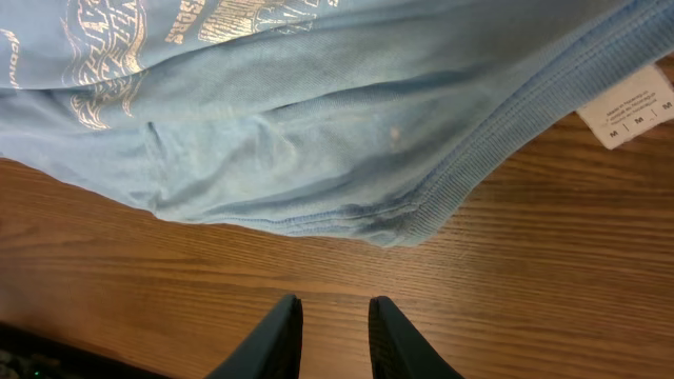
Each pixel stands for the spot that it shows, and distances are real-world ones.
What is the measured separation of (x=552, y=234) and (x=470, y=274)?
0.156ft

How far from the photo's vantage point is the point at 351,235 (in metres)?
0.200

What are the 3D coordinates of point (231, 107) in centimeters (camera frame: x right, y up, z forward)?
(-5.5, 4.3, 18.3)

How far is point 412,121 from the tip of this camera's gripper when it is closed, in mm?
98

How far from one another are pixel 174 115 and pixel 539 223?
20.4 centimetres

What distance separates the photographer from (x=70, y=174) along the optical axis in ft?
0.833

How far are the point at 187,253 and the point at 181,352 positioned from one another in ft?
0.507

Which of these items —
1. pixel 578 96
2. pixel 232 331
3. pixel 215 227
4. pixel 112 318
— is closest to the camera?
pixel 578 96

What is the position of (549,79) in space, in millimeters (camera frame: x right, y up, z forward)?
(84, 43, 133)

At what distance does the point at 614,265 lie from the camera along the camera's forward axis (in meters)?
0.163

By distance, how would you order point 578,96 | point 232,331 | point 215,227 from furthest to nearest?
1. point 232,331
2. point 215,227
3. point 578,96

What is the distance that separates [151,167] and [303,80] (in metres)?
0.129

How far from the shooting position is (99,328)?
1.257 feet

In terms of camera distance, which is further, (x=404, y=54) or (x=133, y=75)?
(x=133, y=75)

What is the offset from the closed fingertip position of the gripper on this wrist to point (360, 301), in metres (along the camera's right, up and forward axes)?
(0.018, -0.042, 0.135)

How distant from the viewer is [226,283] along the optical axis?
26.6 cm

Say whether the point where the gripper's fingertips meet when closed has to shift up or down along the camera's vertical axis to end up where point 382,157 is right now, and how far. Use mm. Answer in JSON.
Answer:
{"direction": "up", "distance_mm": 50}

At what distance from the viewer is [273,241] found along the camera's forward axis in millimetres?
226

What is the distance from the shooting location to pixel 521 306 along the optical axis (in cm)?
19.2

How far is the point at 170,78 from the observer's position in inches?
7.33

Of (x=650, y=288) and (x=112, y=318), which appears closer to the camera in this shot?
(x=650, y=288)

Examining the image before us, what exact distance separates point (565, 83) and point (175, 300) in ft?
1.047

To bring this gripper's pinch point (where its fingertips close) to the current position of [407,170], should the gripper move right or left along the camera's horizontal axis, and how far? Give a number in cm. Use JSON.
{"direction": "right", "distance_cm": 3.7}

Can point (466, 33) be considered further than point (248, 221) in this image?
No

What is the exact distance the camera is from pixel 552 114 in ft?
0.455

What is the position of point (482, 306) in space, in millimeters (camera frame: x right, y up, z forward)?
(88, -70, 200)

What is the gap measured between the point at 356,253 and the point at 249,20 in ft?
0.456
